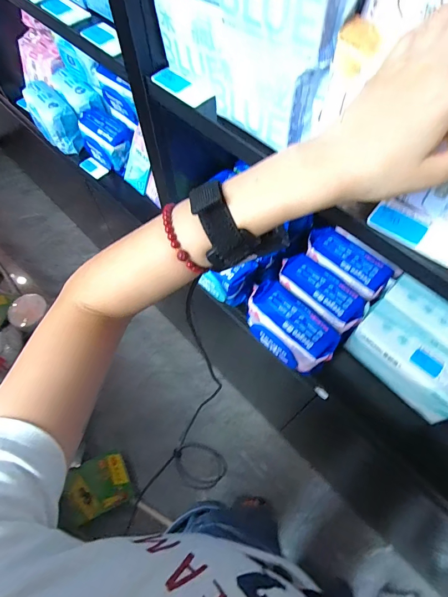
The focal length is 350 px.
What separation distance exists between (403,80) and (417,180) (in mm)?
57

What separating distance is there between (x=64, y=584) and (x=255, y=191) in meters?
0.23

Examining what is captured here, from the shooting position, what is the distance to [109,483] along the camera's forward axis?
1195 mm

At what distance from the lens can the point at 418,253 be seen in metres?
0.30

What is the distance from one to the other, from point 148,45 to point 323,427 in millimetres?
1203

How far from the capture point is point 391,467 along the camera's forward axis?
1.15m

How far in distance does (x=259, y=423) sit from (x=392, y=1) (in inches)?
49.74

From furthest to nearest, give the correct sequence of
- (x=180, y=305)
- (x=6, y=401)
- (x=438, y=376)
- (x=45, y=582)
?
(x=180, y=305)
(x=438, y=376)
(x=6, y=401)
(x=45, y=582)

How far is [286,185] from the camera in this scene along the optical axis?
0.21 meters

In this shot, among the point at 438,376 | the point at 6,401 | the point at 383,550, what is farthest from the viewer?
the point at 383,550

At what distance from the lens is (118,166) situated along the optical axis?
894 millimetres

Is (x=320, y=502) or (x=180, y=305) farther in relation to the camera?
(x=180, y=305)

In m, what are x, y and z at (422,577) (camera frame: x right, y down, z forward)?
(0.608, 0.855, 1.056)

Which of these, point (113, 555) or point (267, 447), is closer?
point (113, 555)

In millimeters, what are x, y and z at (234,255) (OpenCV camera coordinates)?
(8, -30, 245)

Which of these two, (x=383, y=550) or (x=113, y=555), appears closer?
(x=113, y=555)

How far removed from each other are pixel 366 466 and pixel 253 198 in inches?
48.70

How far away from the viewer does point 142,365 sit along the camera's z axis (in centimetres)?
148.2

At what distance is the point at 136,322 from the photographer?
4.906 feet

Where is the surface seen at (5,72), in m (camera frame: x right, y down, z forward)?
(-0.641, -0.665, 1.015)

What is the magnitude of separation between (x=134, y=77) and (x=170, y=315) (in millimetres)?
1150

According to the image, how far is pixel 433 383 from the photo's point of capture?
0.55 metres

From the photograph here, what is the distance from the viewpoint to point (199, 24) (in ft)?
1.13
